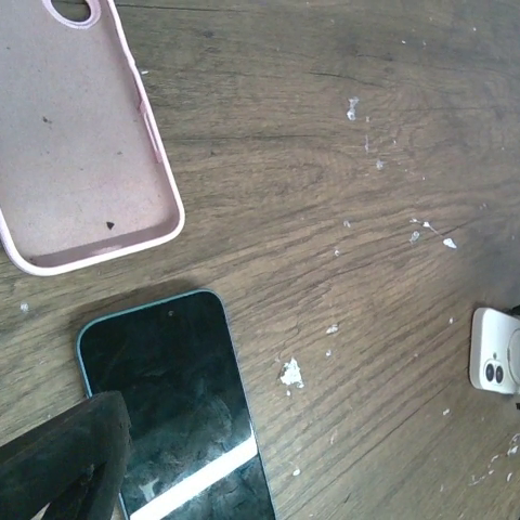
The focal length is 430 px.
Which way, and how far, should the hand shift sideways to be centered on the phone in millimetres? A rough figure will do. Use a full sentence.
Measured left/right from the fingertips, the phone sits 77 mm to the left.
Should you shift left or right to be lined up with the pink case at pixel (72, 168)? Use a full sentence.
To center on the pink case, the arm must translate left.
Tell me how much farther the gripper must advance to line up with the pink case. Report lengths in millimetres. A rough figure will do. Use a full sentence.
The gripper's remaining advance to be level with the pink case is 119 mm.
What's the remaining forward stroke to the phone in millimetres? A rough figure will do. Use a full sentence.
The phone lies ahead of the gripper tips, along the gripper axis, by 94 mm.
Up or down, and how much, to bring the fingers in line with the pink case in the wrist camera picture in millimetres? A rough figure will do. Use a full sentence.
In the gripper's frame, the pink case sits relative to its pointing line, up or down, at 31 mm up.
